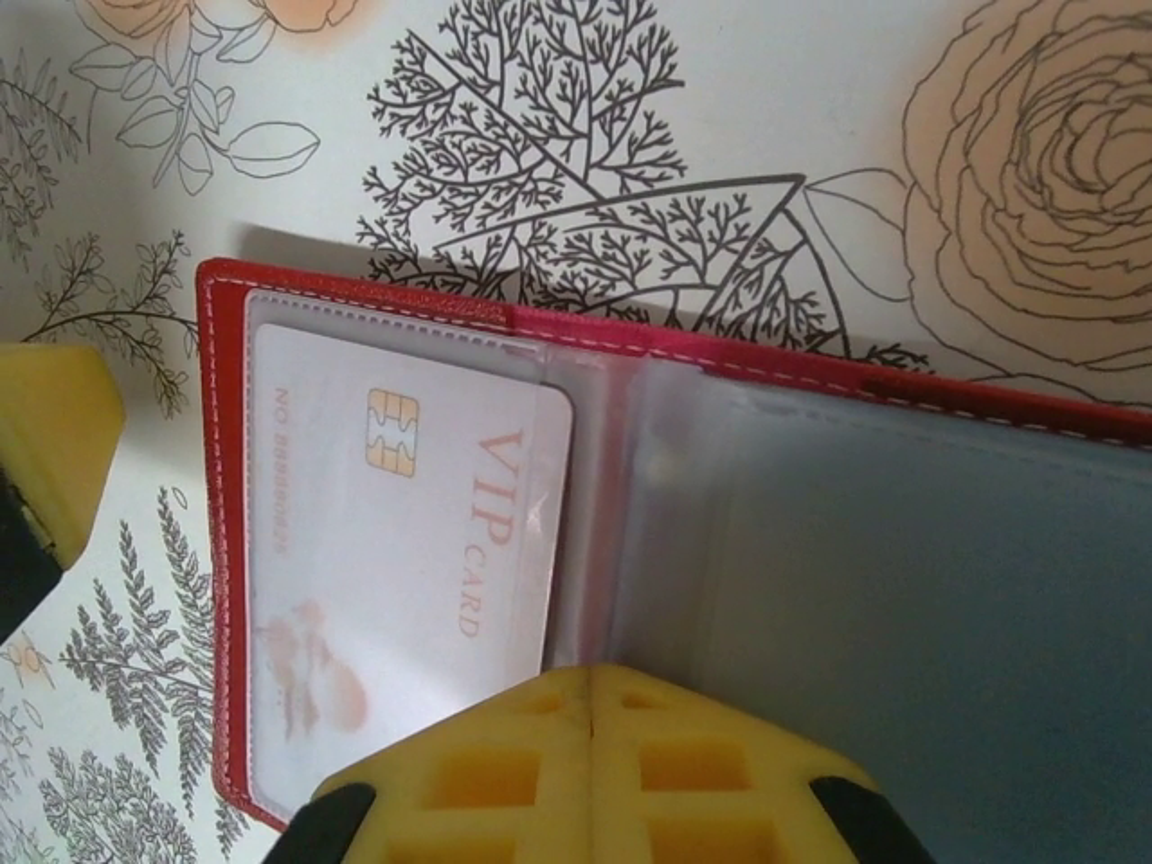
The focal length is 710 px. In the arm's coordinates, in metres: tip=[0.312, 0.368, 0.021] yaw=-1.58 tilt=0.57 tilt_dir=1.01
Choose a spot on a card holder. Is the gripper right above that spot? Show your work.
Card holder: pixel (225, 539)
Spot straight below the gripper: (601, 688)
Error right in the image ≈ -0.074 m
Error up in the image ≈ 0.012 m
Image right, in the arm's axes = (cos(yaw), sin(yaw)) = (cos(-1.58), sin(-1.58)) = (-0.009, -1.000)
Image up, in the arm's axes = (-sin(yaw), cos(yaw)) = (1.000, -0.009)
Move = error right * image right + error up * image up = -0.074 * (-0.009, -1.000) + 0.012 * (1.000, -0.009) = (0.013, 0.074) m
Goal = tip + move = (0.312, 0.368) + (0.013, 0.074) = (0.325, 0.442) m
Length of the move = sqrt(0.013^2 + 0.074^2) = 0.075 m
Lined up (within 0.02 m)? 0.075 >= 0.02, so no
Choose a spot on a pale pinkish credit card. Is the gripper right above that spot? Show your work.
Pale pinkish credit card: pixel (404, 539)
Spot straight below the gripper: (601, 688)
Error right in the image ≈ -0.031 m
Error up in the image ≈ 0.018 m
Image right, in the arm's axes = (cos(yaw), sin(yaw)) = (cos(-1.58), sin(-1.58)) = (-0.009, -1.000)
Image up, in the arm's axes = (-sin(yaw), cos(yaw)) = (1.000, -0.009)
Move = error right * image right + error up * image up = -0.031 * (-0.009, -1.000) + 0.018 * (1.000, -0.009) = (0.018, 0.031) m
Goal = tip + move = (0.312, 0.368) + (0.018, 0.031) = (0.330, 0.399) m
Length of the move = sqrt(0.018^2 + 0.031^2) = 0.036 m
Lined up (within 0.02 m)? 0.036 >= 0.02, so no
